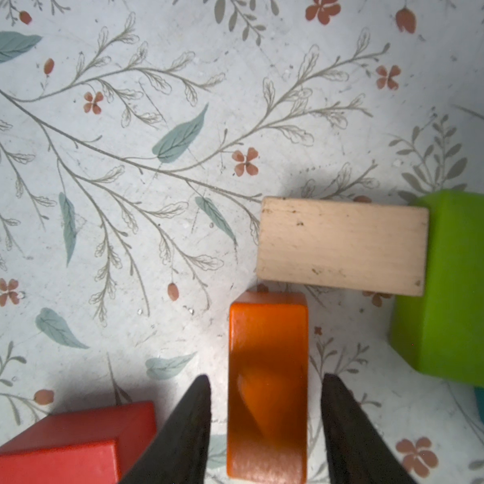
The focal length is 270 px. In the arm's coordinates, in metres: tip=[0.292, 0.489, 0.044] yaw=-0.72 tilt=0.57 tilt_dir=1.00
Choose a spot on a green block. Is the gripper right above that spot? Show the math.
Green block: pixel (459, 288)
Spot straight below the gripper: (271, 390)
Error right in the image ≈ 0.064 m
Error up in the image ≈ 0.035 m
Image right, in the arm's axes = (cos(yaw), sin(yaw)) = (cos(-0.72), sin(-0.72)) = (0.752, -0.659)
Image up, in the arm's axes = (-sin(yaw), cos(yaw)) = (0.659, 0.752)
Move = error right · image right + error up · image up = 0.064 · (0.752, -0.659) + 0.035 · (0.659, 0.752) = (0.071, -0.016) m
Goal = tip + move = (0.292, 0.489) + (0.071, -0.016) = (0.363, 0.473) m
Length of the move = √(0.071² + (-0.016)²) = 0.073 m
Lined up (within 0.02 m)? 0.073 ≥ 0.02, so no
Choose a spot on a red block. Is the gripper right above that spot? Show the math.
Red block: pixel (75, 445)
Spot straight below the gripper: (271, 390)
Error right in the image ≈ -0.077 m
Error up in the image ≈ -0.024 m
Image right, in the arm's axes = (cos(yaw), sin(yaw)) = (cos(-0.72), sin(-0.72)) = (0.752, -0.659)
Image up, in the arm's axes = (-sin(yaw), cos(yaw)) = (0.659, 0.752)
Move = error right · image right + error up · image up = -0.077 · (0.752, -0.659) + (-0.024) · (0.659, 0.752) = (-0.074, 0.033) m
Goal = tip + move = (0.292, 0.489) + (-0.074, 0.033) = (0.218, 0.522) m
Length of the move = √((-0.074)² + 0.033²) = 0.081 m
Lined up (within 0.02 m)? 0.081 ≥ 0.02, so no
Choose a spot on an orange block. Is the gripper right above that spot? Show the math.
Orange block: pixel (267, 330)
Spot straight below the gripper: (271, 390)
Error right in the image ≈ -0.002 m
Error up in the image ≈ 0.019 m
Image right, in the arm's axes = (cos(yaw), sin(yaw)) = (cos(-0.72), sin(-0.72)) = (0.752, -0.659)
Image up, in the arm's axes = (-sin(yaw), cos(yaw)) = (0.659, 0.752)
Move = error right · image right + error up · image up = -0.002 · (0.752, -0.659) + 0.019 · (0.659, 0.752) = (0.011, 0.016) m
Goal = tip + move = (0.292, 0.489) + (0.011, 0.016) = (0.303, 0.505) m
Length of the move = √(0.011² + 0.016²) = 0.019 m
Lined up (within 0.02 m)? 0.019 < 0.02, so yes
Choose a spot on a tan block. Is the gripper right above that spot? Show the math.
Tan block: pixel (341, 245)
Spot straight below the gripper: (271, 390)
Error right in the image ≈ 0.024 m
Error up in the image ≈ 0.048 m
Image right, in the arm's axes = (cos(yaw), sin(yaw)) = (cos(-0.72), sin(-0.72)) = (0.752, -0.659)
Image up, in the arm's axes = (-sin(yaw), cos(yaw)) = (0.659, 0.752)
Move = error right · image right + error up · image up = 0.024 · (0.752, -0.659) + 0.048 · (0.659, 0.752) = (0.050, 0.020) m
Goal = tip + move = (0.292, 0.489) + (0.050, 0.020) = (0.342, 0.509) m
Length of the move = √(0.050² + 0.020²) = 0.054 m
Lined up (within 0.02 m)? 0.054 ≥ 0.02, so no
